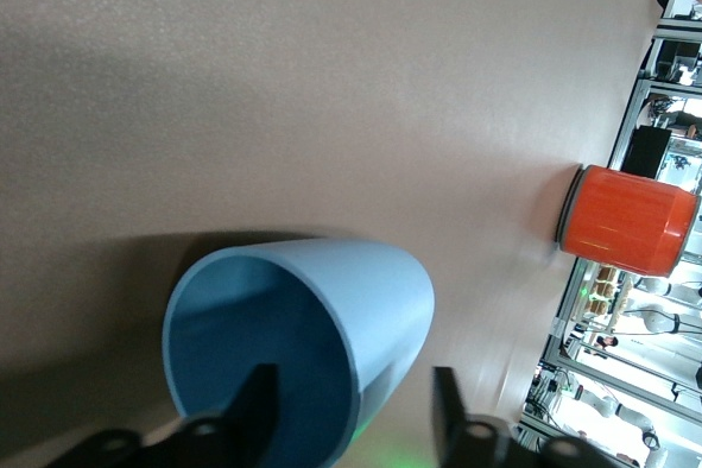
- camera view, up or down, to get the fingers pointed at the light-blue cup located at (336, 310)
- Up.
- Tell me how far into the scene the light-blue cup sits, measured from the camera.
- 5 inches.
